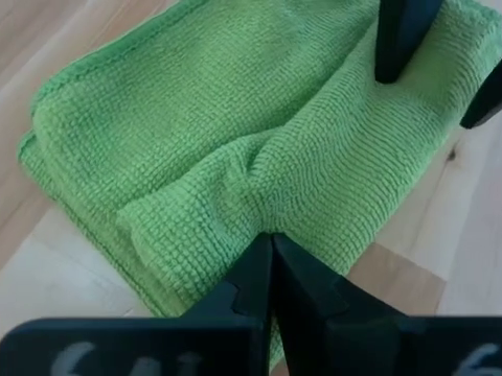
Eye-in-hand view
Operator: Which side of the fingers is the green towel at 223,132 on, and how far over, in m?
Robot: 0.015 metres left to line up with the green towel at 223,132.
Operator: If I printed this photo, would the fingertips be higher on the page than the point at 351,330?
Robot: Yes.
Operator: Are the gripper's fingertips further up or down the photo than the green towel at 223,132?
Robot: In the photo, the gripper's fingertips appear further down.
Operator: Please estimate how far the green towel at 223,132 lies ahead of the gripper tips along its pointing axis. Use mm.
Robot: 27 millimetres.
